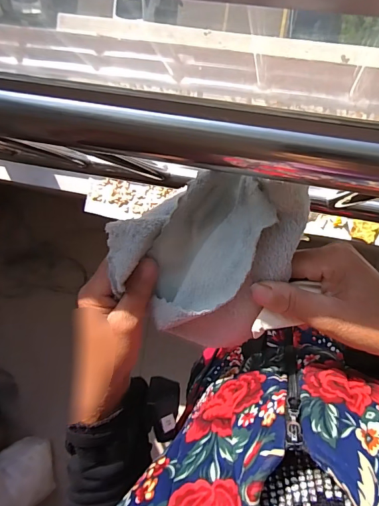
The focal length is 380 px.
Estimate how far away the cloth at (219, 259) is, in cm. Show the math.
Endpoints: (105, 226), (306, 225)
True span ≈ 14.9 cm
Span in pixels = √((306 − 105)² + (226 − 225)²) = 201 px
Distance = focal length × true span / span in pixels = 380 × 14.9 / 201 = 28.2 cm
